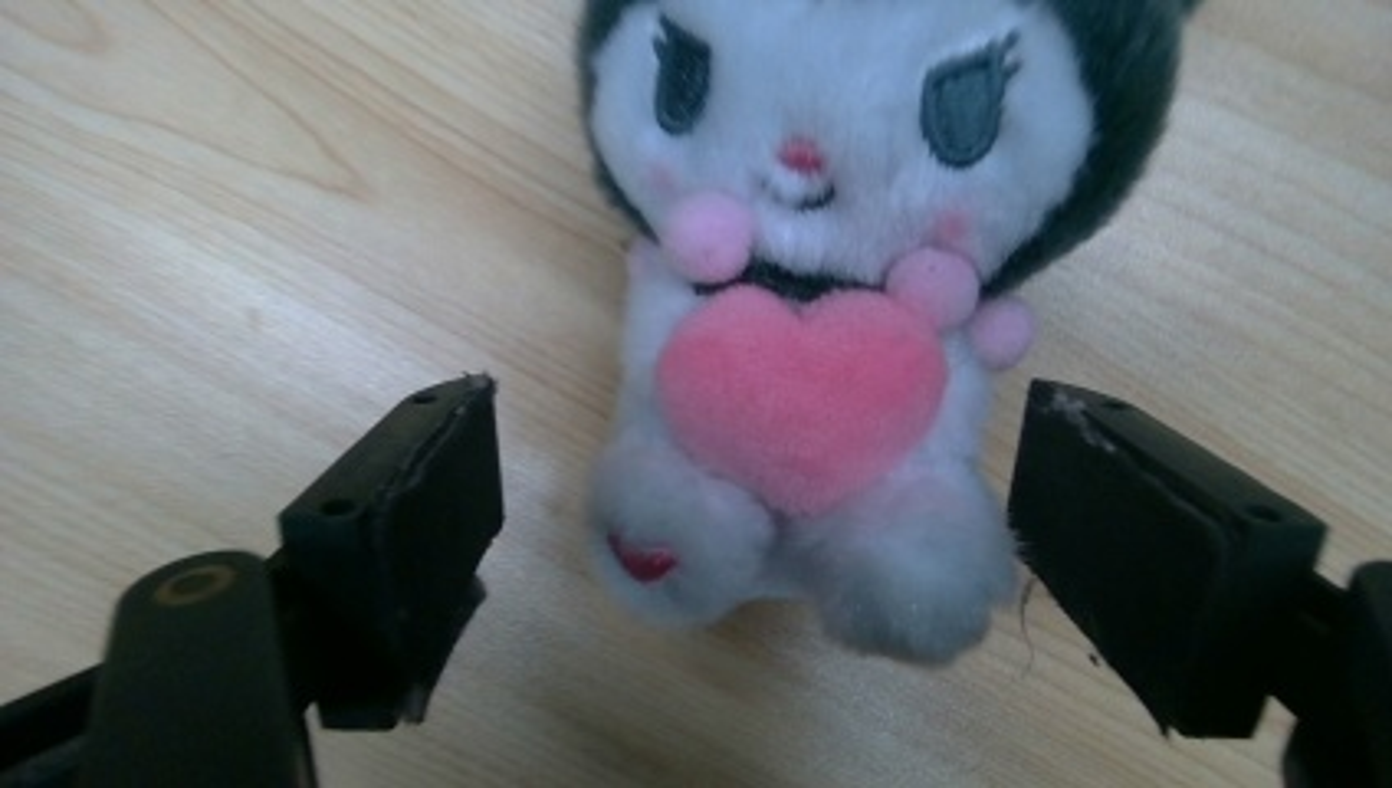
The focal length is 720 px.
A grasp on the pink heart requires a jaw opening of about 0.028 metres.
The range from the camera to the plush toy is 0.074 metres.
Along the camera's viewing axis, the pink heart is 0.075 metres out.
